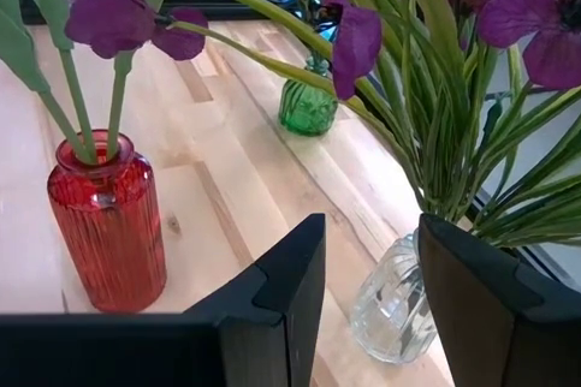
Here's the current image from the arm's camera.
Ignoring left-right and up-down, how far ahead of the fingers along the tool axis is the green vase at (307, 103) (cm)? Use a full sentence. The approach-axis offset between the TCP and the green vase at (307, 103) is 33.8cm.
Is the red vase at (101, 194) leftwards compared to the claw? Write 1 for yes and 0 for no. 1
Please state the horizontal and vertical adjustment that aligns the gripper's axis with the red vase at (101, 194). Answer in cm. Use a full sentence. It's 14.1cm to the left and 3.1cm down in the gripper's frame.
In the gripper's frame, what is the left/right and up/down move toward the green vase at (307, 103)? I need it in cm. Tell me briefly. Move 5.3cm to the left and 3.2cm down.
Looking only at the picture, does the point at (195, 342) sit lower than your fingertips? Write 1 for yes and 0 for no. 1.
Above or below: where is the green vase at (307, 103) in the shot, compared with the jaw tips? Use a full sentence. The green vase at (307, 103) appears above the jaw tips in the shot.
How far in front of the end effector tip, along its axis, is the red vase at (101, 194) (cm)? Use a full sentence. The approach depth from the fingertips to the red vase at (101, 194) is about 9.3cm.
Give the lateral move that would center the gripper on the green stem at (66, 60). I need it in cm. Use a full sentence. The side offset from the fingertips to the green stem at (66, 60) works out to 14.1cm to the left.
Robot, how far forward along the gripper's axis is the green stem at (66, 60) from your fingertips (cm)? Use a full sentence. Looking down the gripper's axis, the fingertips are behind the green stem at (66, 60) by 9.1cm.
